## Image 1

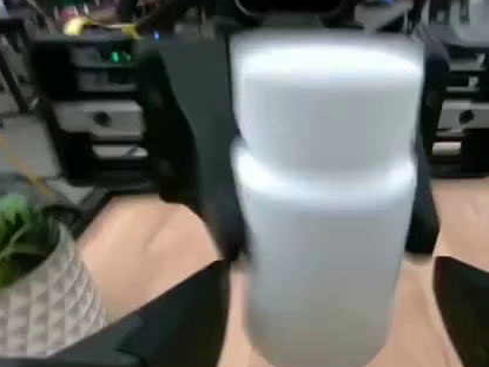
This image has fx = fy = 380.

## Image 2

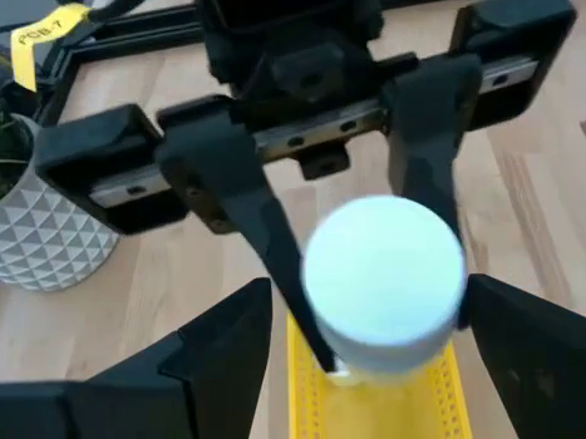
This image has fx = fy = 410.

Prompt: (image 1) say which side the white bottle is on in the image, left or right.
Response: Right.

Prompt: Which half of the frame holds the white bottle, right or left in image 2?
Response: Right.

